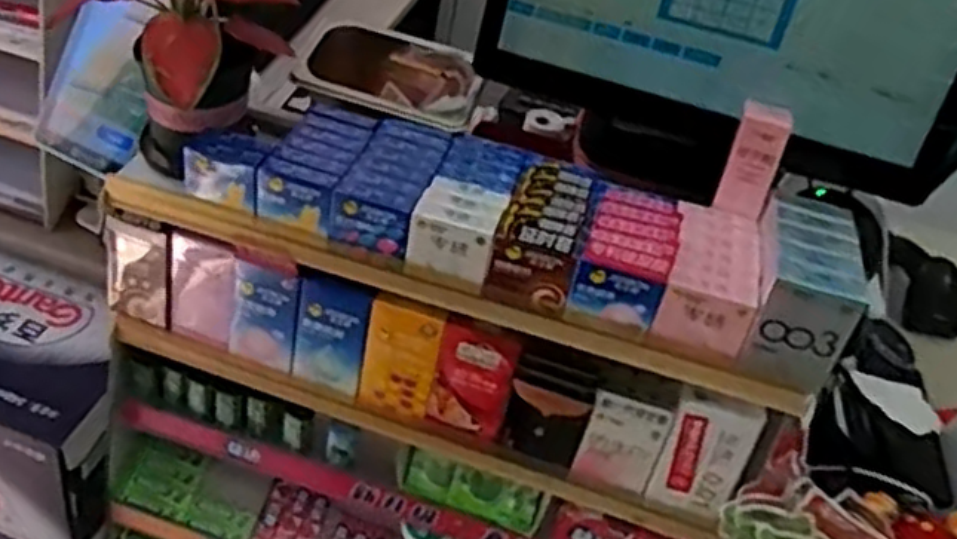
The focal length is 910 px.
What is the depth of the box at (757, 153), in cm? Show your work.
Edge pixels: (772, 106), (735, 215)
Actual size ~ 9.2 cm
Apparent size = sqrt((772 - 735)**2 + (215 - 106)**2) = 115 px
Distance from the camera = focal length * actual size / apparent size = 910 * 9.2 / 115 = 72.8 cm
